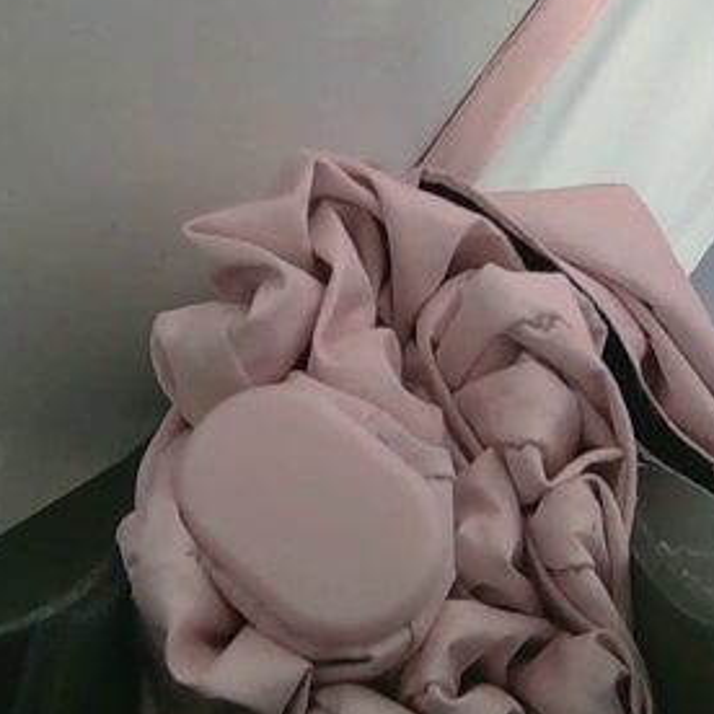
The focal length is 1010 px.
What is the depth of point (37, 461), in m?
0.132
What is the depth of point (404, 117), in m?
0.160
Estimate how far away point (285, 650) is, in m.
0.080
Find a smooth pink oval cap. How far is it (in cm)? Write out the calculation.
Location: (311, 531)
Endpoints: (208, 422), (416, 619)
Size in pixels = sqrt((416 - 208)^2 + (619 - 422)^2) = 286 px
Actual size: about 2.4 cm
Distance = focal length * actual size / size in pixels = 1010 * 2.4 / 286 = 8.5 cm
